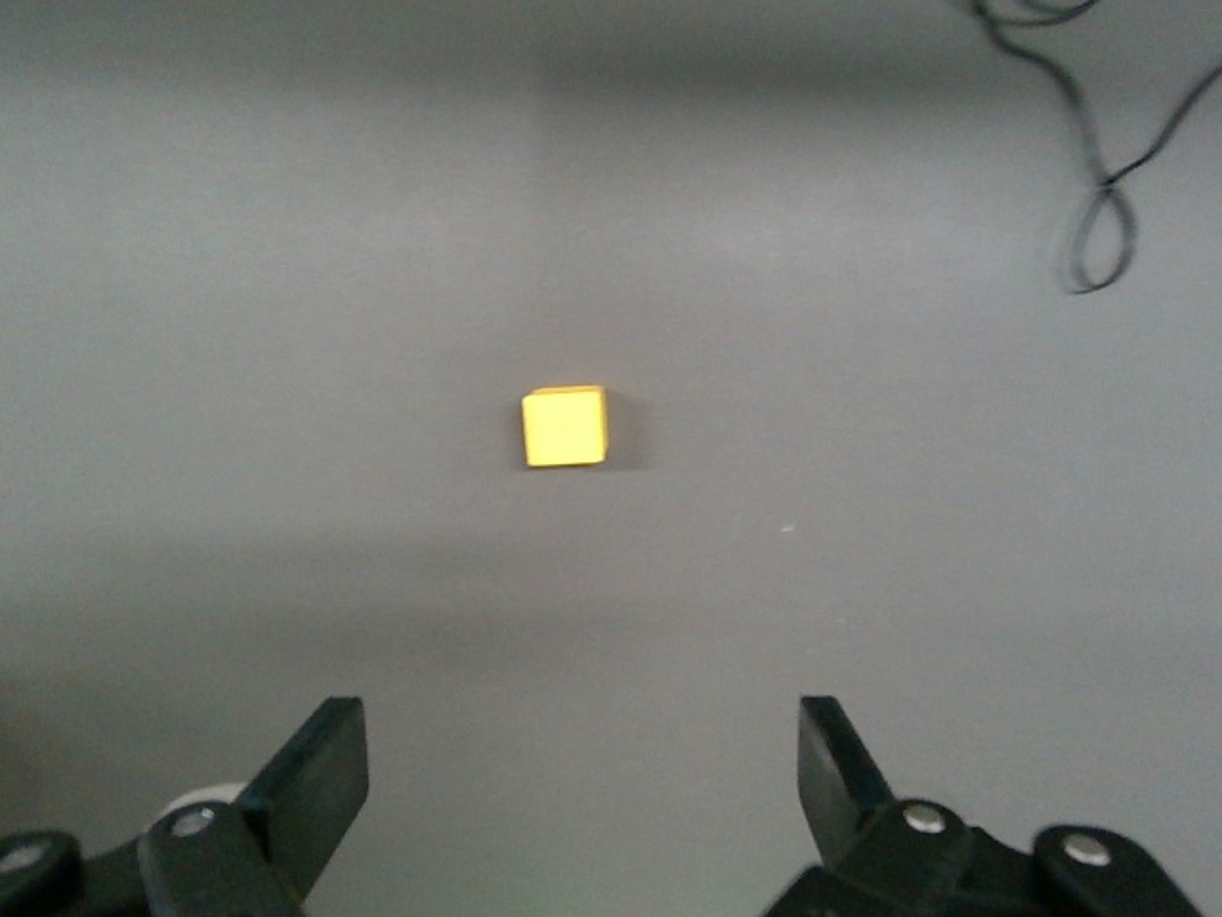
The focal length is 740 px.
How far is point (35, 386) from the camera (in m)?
0.575
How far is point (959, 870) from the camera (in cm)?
9.5
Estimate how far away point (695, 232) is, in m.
0.536
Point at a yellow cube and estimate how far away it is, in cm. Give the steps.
Location: (562, 419)
Opposite edges: (524, 426), (606, 426)
Apparent span = 606 - 524 = 82 px
Real span ≈ 5.7 cm
Distance from the camera = focal length * real span / apparent span = 740 * 5.7 / 82 = 51.4 cm
